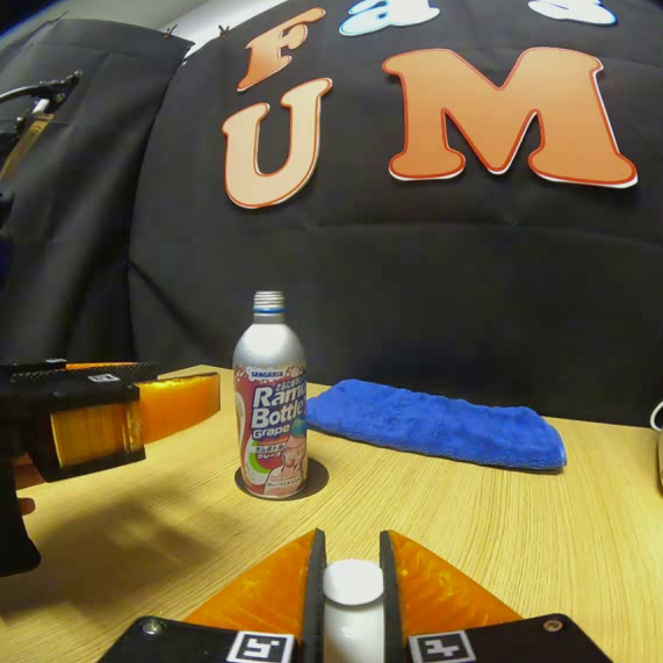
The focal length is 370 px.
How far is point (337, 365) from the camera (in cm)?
61.9
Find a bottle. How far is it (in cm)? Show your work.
Pixel: (269, 364)
Endpoints: (236, 395), (304, 394)
Size in pixels = √((304 − 236)² + (395 − 394)²) = 68 px
Actual size ≈ 5.6 cm
Distance = focal length × actual size ÷ size in pixels = 370 × 5.6 ÷ 68 = 30.5 cm
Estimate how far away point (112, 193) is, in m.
0.69
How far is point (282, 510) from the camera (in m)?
0.29
